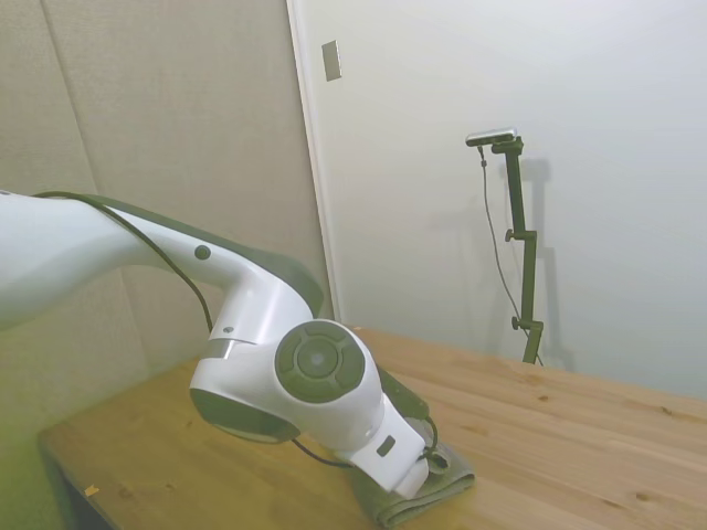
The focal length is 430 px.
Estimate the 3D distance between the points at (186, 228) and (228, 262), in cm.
5.0
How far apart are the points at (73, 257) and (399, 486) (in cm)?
37.0
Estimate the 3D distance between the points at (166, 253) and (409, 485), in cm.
33.9
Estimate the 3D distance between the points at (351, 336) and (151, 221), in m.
0.205
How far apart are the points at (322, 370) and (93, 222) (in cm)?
21.7
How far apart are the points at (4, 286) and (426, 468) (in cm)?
42.1
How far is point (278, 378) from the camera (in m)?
0.337
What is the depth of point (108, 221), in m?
0.355
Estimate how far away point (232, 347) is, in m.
0.388
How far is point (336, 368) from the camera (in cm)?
33.8
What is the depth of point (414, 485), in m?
0.465
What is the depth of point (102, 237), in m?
0.345
